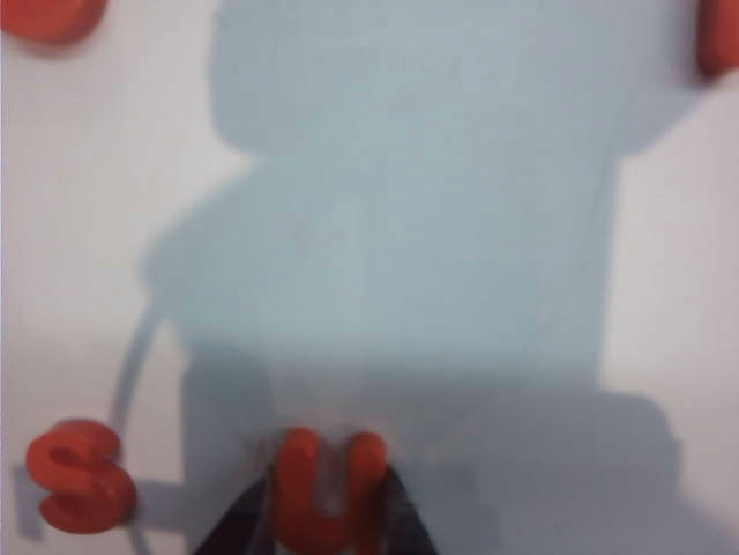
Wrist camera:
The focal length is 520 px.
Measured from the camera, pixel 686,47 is 78 mm away.
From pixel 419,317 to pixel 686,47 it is 58 mm.
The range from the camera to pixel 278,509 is 93 mm.
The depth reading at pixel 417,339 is 93 mm.
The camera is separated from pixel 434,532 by 100 mm.
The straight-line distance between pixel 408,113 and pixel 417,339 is 39 mm.
